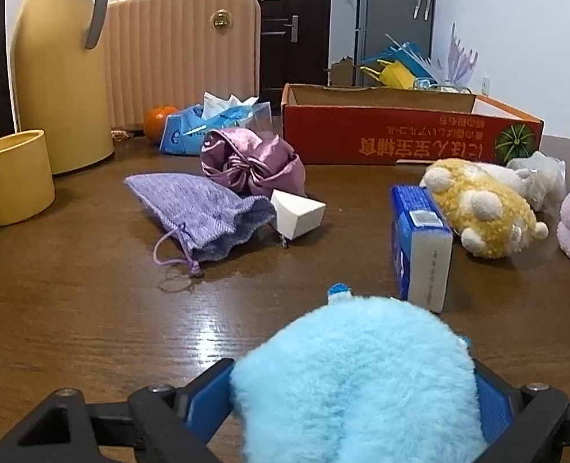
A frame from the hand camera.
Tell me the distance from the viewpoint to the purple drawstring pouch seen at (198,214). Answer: approximately 31.1 cm
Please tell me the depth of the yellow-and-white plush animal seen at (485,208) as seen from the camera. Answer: approximately 27.1 cm
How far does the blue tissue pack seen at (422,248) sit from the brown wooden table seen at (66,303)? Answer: approximately 22.8 cm
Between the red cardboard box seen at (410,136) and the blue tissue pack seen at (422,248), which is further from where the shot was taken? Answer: the red cardboard box
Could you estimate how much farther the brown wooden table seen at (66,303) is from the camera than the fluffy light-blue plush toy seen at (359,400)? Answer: approximately 14.6 cm
